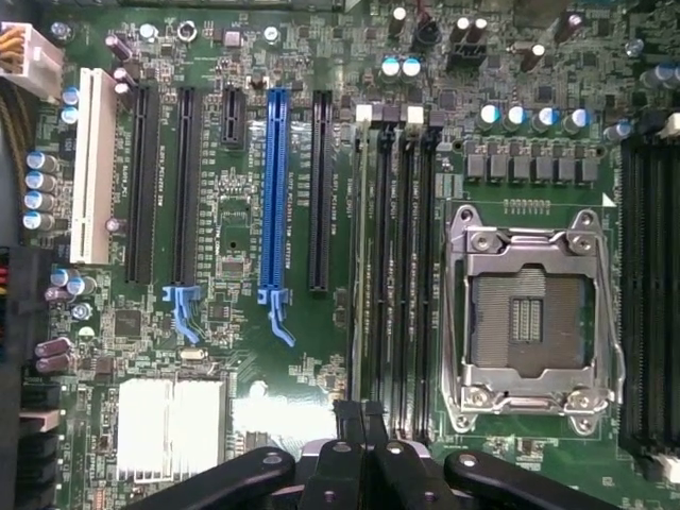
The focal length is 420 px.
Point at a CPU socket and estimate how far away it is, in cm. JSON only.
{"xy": [526, 319], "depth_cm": 18.9}
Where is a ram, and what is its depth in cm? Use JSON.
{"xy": [358, 255], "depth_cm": 19.1}
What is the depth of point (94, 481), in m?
0.19
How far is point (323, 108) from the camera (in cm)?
18.8
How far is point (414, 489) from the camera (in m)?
0.08
